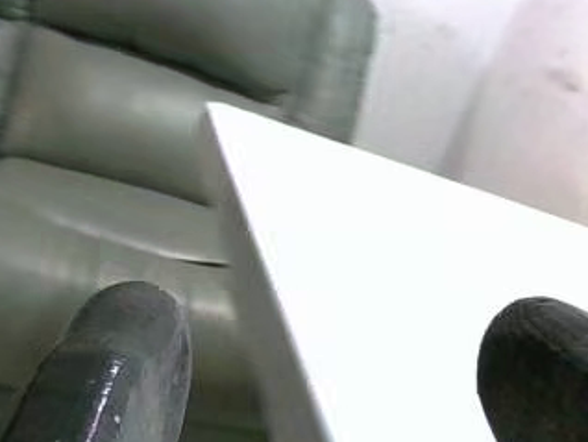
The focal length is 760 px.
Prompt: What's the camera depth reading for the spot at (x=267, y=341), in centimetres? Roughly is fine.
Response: Roughly 39 cm.

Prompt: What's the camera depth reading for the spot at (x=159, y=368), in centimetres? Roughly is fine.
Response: Roughly 8 cm.

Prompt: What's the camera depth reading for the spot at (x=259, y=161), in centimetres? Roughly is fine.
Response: Roughly 66 cm.

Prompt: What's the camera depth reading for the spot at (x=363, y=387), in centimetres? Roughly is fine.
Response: Roughly 35 cm.

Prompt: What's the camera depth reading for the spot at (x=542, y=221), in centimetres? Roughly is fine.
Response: Roughly 88 cm.

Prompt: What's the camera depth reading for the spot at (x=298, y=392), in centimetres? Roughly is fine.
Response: Roughly 33 cm.

